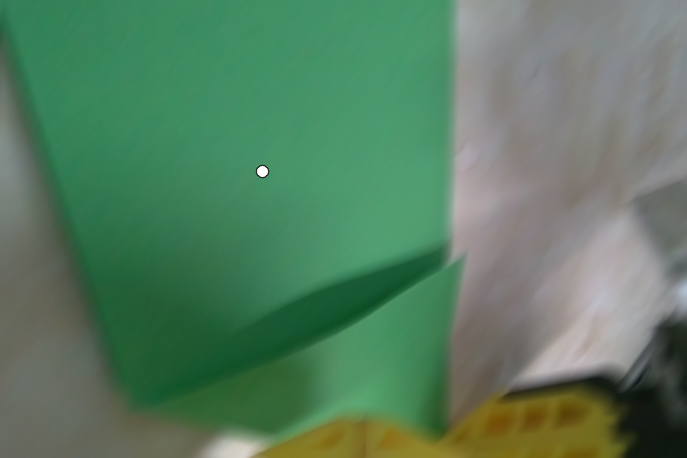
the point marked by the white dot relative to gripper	20 mm left / 51 mm up / 22 mm forward
